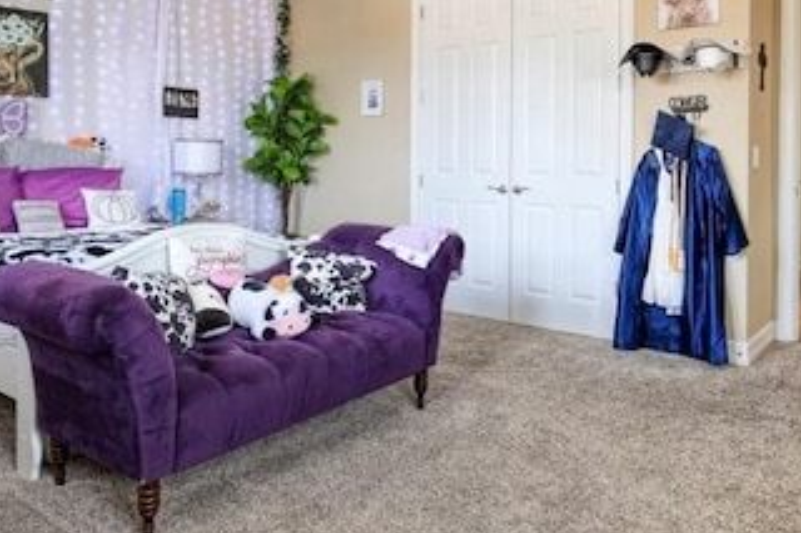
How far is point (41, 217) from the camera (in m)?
3.912
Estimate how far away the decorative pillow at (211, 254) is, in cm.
302.3
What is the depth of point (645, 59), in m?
3.967
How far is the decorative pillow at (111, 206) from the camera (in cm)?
418.4
